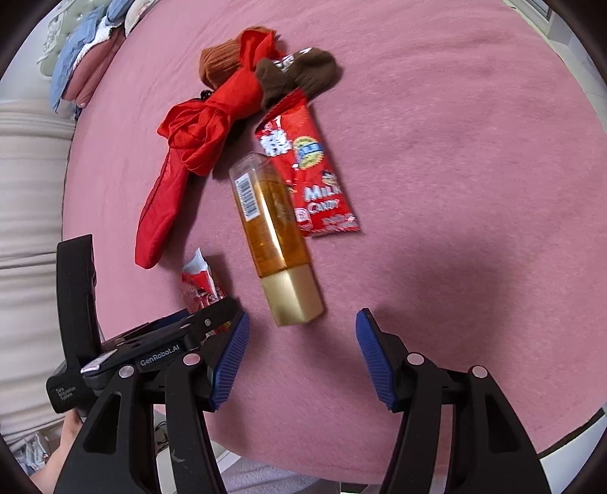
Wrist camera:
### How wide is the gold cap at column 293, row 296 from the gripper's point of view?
Approx. 34 millimetres

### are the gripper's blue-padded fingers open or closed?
They're open, with a gap between them.

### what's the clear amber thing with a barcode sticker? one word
Bottle

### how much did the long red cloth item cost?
Can't tell its price from the photo.

